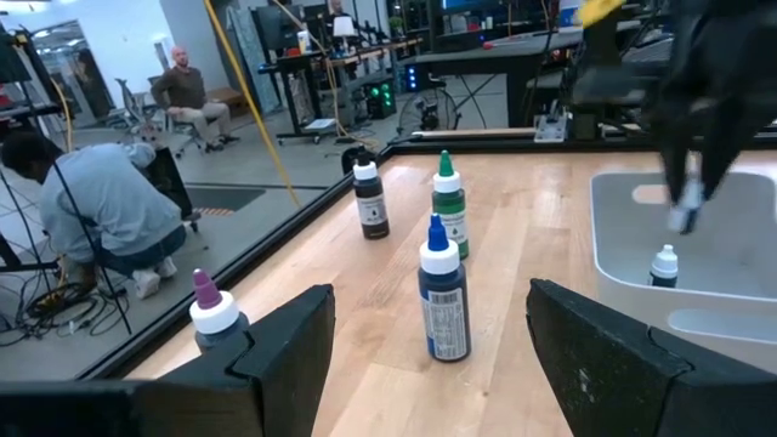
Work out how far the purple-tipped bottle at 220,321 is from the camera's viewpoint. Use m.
Roughly 0.251 metres from the viewpoint.
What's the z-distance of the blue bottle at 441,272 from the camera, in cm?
I'd estimate 27.3 centimetres.
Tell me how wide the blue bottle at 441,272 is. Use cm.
It measures about 3.3 centimetres.
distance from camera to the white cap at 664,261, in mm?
311 millimetres or so.
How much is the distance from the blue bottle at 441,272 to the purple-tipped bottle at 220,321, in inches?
That's roughly 5.8 inches.
